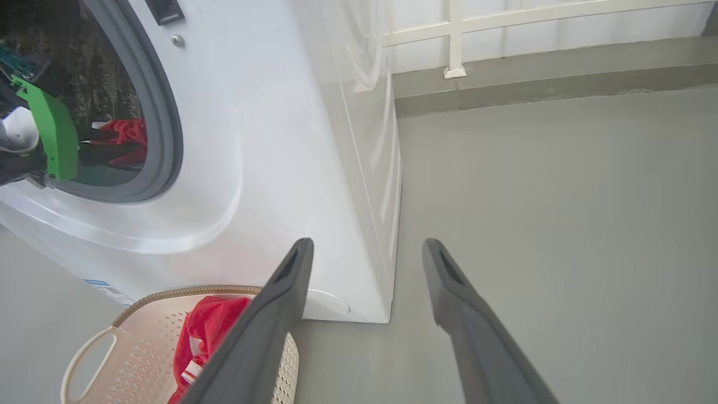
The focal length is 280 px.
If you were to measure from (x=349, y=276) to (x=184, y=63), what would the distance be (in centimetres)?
26.1

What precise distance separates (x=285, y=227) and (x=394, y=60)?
2.486 feet

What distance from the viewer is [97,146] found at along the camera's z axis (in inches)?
13.40

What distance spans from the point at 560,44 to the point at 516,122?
0.351 metres

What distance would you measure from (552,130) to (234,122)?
2.444ft

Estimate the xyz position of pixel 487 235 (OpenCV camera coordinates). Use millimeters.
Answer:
(231, 61, 493)

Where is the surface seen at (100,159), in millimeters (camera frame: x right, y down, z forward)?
(-345, -57, 347)

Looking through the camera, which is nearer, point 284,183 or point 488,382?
point 488,382

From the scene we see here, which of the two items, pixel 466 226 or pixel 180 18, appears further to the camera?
pixel 466 226

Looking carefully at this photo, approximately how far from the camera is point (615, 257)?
0.411 meters

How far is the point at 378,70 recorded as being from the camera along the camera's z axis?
374 mm

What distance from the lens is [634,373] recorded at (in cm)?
30.6

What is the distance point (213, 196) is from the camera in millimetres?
291

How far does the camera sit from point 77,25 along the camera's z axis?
404 mm

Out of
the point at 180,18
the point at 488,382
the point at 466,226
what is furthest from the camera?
the point at 466,226

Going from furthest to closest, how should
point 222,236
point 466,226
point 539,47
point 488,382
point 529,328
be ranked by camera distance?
point 539,47, point 466,226, point 529,328, point 222,236, point 488,382

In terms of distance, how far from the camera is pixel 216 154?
0.250 metres

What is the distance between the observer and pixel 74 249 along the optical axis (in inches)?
15.49

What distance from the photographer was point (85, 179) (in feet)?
1.074

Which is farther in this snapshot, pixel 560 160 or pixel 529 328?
pixel 560 160

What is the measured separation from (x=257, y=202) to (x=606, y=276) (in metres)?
0.497

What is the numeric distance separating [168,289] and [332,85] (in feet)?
1.484

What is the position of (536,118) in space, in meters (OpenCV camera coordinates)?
(0.472, -0.224, 0.721)
